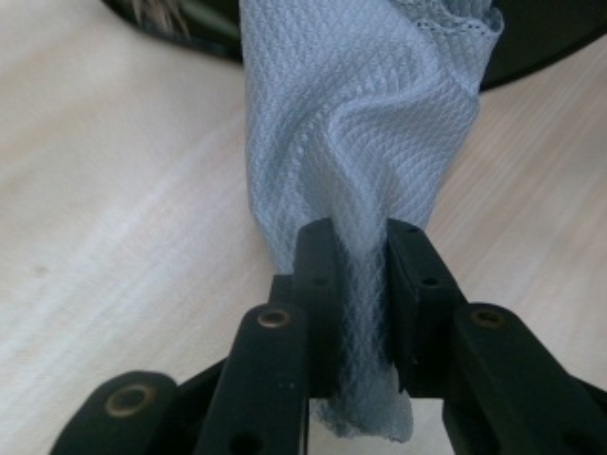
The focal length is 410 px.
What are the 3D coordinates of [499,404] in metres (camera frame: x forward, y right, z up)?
(0.052, 0.025, -0.023)

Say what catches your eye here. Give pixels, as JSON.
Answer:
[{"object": "grey mesh cloth", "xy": [353, 143]}]

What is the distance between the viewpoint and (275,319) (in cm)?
7.0

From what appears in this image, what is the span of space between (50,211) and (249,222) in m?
0.064

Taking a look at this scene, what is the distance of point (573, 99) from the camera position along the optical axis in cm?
18.1

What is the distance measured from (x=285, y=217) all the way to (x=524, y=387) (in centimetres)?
7.1

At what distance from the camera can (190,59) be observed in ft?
0.504

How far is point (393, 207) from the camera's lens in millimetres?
102

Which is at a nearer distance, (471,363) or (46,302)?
(471,363)

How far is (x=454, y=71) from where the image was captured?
4.02 inches

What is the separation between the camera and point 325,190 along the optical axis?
0.097 metres

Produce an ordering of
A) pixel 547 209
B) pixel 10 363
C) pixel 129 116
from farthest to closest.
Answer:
pixel 547 209
pixel 129 116
pixel 10 363

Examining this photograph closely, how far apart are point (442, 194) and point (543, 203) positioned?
0.150ft

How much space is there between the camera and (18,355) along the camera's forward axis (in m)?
0.125

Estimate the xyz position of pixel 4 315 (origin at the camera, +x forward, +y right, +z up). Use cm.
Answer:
(12.7, -9.0, -2.7)

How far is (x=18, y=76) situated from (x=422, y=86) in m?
0.134

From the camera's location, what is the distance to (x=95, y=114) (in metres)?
0.144
